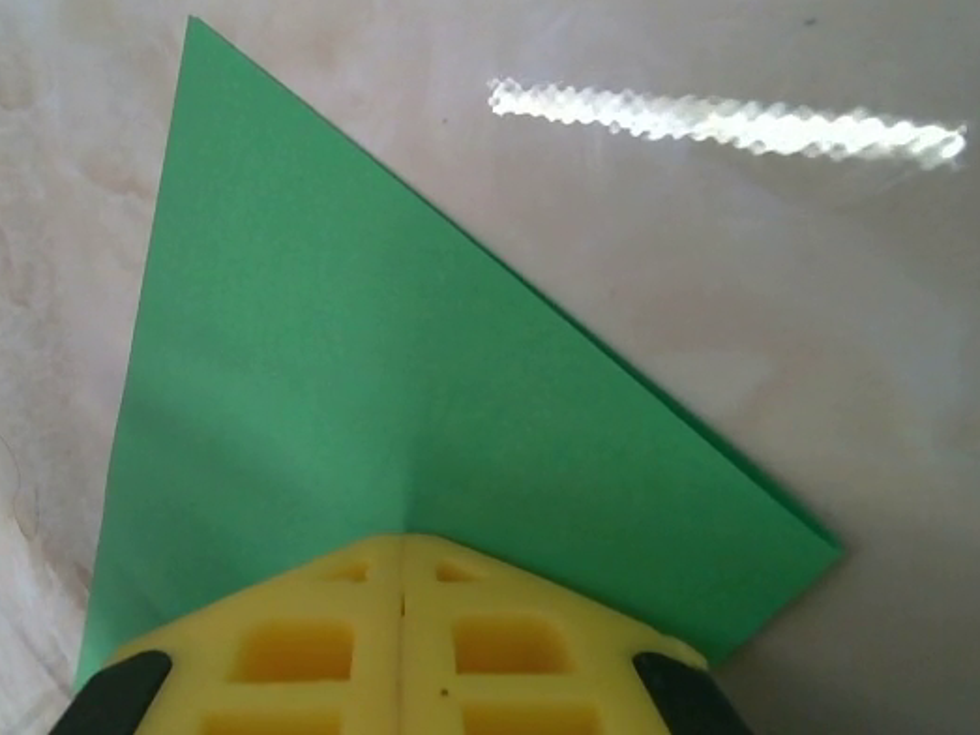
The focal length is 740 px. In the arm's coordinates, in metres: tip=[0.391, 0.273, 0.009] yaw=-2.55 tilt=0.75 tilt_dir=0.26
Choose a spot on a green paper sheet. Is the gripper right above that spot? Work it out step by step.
Green paper sheet: at (347, 377)
Spot straight below the gripper: (416, 566)
Error right in the picture ≈ -0.010 m
Error up in the picture ≈ 0.024 m
Picture right, in the arm's axes = (cos(yaw), sin(yaw)) = (cos(-2.55), sin(-2.55)) = (-0.830, -0.558)
Picture up, in the arm's axes = (-sin(yaw), cos(yaw)) = (0.558, -0.830)
Move = error right × picture right + error up × picture up = -0.010 × (-0.830, -0.558) + 0.024 × (0.558, -0.830) = (0.022, -0.014) m
Goal = tip + move = (0.391, 0.273) + (0.022, -0.014) = (0.413, 0.259) m
Distance to move = √(0.022² + (-0.014)²) = 0.026 m
Lined up (within 0.02 m)? 0.026 ≥ 0.02, so no
